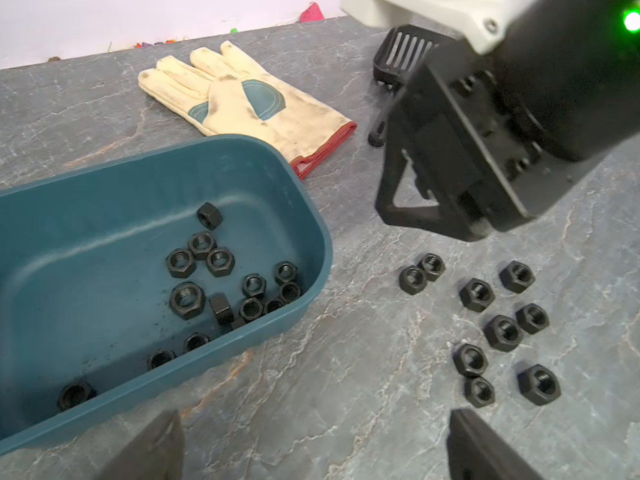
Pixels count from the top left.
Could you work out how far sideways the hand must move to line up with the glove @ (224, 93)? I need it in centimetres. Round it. Left 10cm
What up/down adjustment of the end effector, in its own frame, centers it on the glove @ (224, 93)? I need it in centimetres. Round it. Up 6cm
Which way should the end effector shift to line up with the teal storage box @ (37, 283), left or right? Left
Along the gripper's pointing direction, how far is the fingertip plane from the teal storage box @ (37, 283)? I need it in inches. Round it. 6in
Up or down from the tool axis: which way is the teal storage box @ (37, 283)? Down
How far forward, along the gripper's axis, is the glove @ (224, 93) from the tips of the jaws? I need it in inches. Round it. 14in
